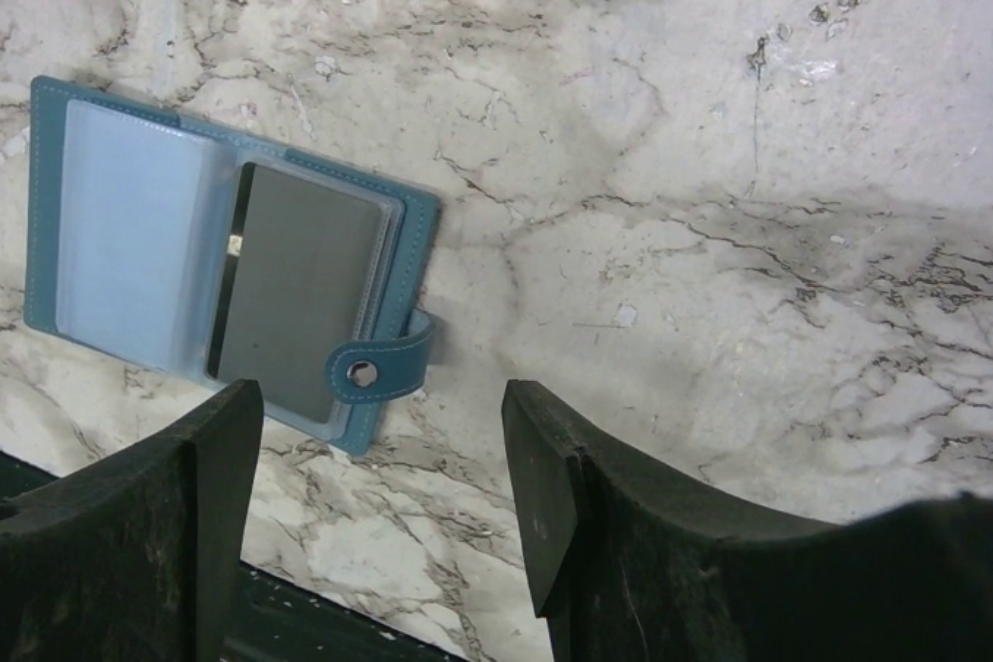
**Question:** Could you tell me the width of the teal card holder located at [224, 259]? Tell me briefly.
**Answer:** 0.097 m wide.

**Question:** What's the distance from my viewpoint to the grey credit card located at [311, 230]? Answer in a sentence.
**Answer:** It's about 0.219 m away.

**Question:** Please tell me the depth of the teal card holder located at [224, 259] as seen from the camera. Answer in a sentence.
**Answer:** I'd say 0.231 m.

